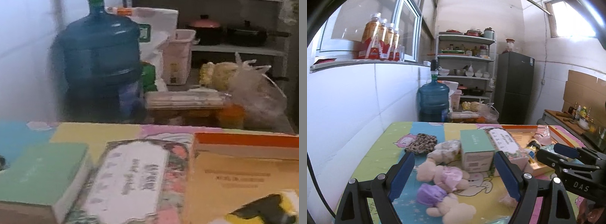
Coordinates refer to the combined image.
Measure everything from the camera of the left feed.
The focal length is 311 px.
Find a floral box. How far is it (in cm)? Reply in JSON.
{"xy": [128, 204], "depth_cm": 22.2}
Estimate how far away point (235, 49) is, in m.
1.769
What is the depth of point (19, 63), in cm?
74.7
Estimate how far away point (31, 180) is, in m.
0.243
